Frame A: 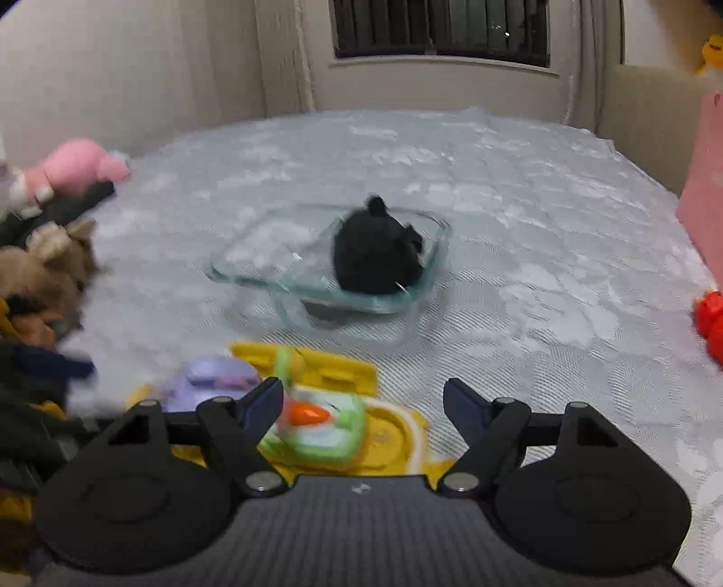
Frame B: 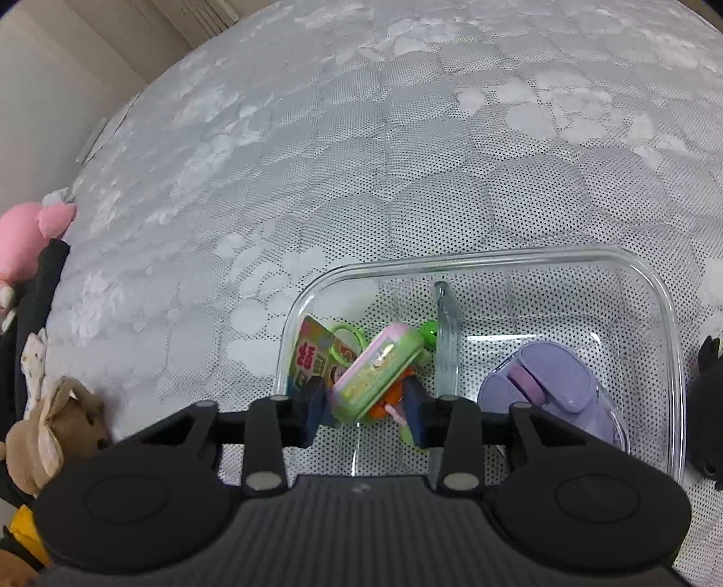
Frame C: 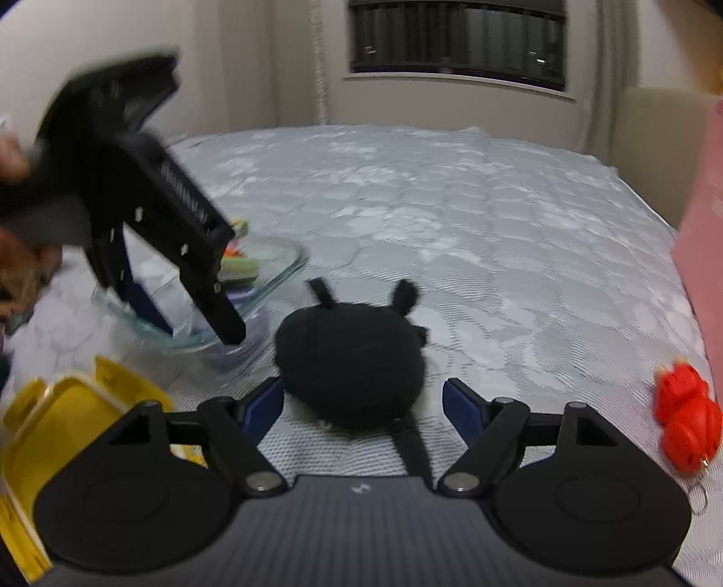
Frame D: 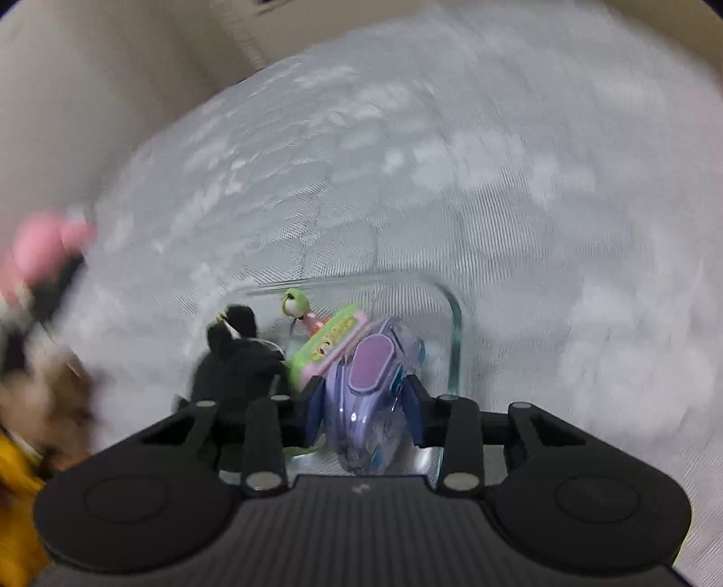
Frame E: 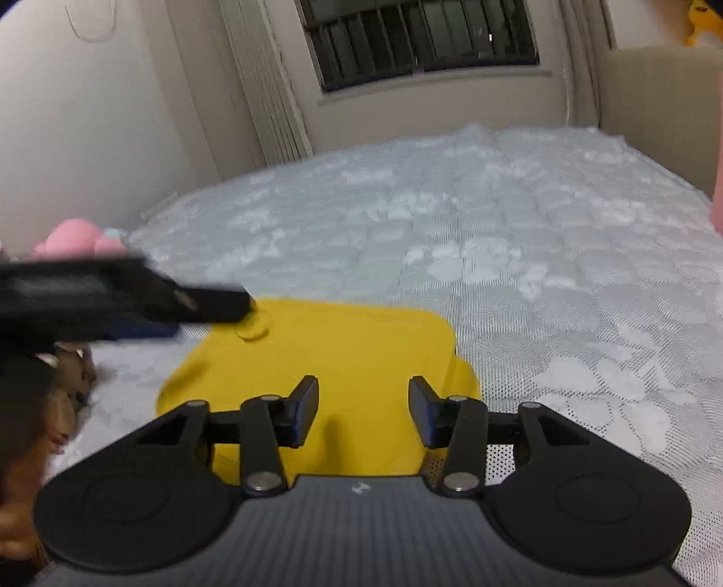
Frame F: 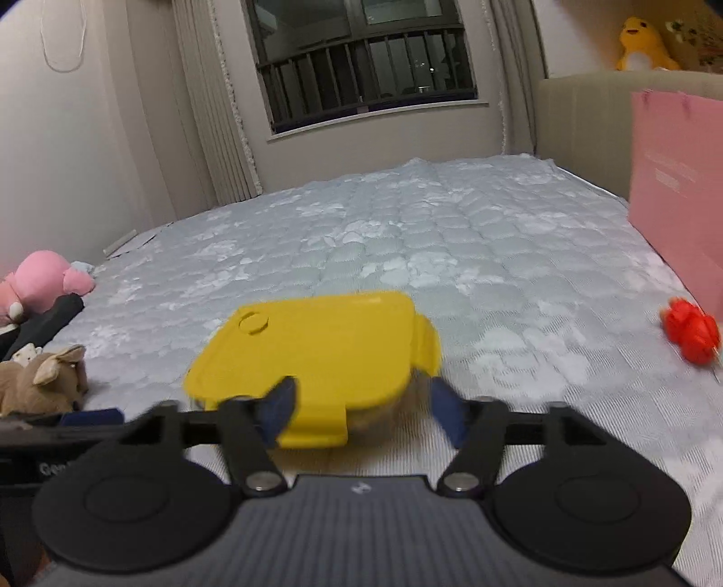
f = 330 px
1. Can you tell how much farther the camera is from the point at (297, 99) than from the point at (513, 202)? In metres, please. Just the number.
1.276
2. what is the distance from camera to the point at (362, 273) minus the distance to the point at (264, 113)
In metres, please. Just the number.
-1.393
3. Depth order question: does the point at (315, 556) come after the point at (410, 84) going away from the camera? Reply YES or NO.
NO.
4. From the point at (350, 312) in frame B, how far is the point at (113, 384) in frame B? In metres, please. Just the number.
0.307
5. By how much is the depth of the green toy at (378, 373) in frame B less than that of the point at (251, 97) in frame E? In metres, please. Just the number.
1.693
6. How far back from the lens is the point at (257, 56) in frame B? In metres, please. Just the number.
0.486
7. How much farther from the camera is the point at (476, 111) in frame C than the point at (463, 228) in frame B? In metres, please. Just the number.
1.455
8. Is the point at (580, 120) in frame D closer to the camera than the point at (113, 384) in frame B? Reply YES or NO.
YES.
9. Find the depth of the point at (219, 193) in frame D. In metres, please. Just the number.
0.471
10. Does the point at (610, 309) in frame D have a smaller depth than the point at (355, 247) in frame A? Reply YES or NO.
YES.
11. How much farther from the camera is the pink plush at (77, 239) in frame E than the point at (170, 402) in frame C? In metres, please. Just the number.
0.600
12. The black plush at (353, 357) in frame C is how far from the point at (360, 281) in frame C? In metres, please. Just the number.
0.160
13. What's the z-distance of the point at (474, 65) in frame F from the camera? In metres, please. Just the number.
1.599
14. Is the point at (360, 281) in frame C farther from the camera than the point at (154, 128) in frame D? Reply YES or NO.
NO.
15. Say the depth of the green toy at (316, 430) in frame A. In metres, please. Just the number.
0.162
